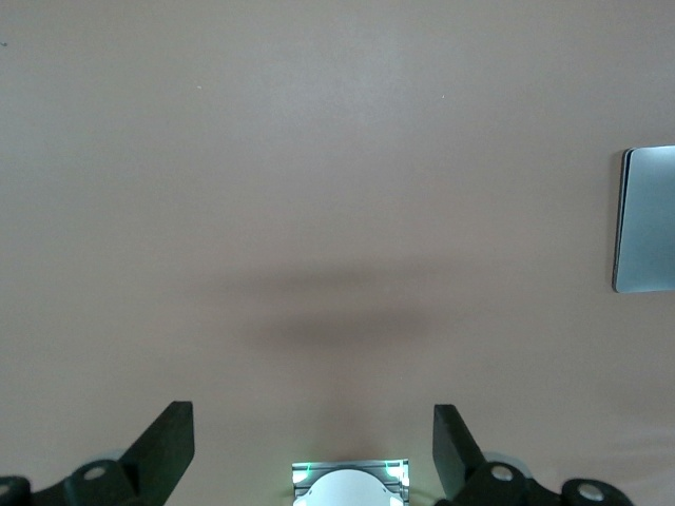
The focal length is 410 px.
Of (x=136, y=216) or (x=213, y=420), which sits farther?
(x=213, y=420)

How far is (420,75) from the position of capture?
543mm

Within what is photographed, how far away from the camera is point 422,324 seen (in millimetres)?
621

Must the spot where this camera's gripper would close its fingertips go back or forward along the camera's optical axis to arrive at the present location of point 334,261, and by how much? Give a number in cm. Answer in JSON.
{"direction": "forward", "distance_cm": 43.6}

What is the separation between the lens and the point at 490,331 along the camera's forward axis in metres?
0.624

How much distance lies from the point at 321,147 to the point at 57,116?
364 millimetres

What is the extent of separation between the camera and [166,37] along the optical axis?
533 mm

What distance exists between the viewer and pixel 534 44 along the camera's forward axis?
1.751 feet

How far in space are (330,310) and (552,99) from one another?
0.426 meters

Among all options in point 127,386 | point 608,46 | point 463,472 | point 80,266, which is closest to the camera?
point 463,472

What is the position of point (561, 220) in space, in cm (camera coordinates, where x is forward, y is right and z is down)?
(58.6, 31.9, -5.3)

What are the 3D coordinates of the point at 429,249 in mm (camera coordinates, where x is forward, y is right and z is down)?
(596, 130, -12)

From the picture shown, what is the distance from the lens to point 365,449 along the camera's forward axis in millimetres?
671

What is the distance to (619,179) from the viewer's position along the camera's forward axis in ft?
1.880

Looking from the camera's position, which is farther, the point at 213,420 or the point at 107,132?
the point at 213,420

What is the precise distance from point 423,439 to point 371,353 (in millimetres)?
175

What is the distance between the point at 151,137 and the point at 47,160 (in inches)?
6.01

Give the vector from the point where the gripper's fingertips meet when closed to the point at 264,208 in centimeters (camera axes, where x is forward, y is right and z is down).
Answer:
(41.8, -9.9, -13.3)

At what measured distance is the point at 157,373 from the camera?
0.641m

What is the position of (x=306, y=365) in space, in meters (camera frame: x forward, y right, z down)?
(0.637, -0.054, 0.168)

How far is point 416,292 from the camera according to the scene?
2.002ft

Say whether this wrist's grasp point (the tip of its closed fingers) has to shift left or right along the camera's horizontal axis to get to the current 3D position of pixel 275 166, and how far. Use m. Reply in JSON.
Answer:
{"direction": "left", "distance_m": 0.080}

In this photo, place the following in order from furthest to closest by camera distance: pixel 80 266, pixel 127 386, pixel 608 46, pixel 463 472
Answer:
pixel 127 386 → pixel 80 266 → pixel 608 46 → pixel 463 472

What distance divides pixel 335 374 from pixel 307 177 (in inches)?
12.04

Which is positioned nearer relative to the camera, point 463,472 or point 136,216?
point 463,472

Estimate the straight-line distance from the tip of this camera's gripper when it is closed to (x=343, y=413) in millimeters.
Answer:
527

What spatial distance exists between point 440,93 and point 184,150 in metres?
0.359
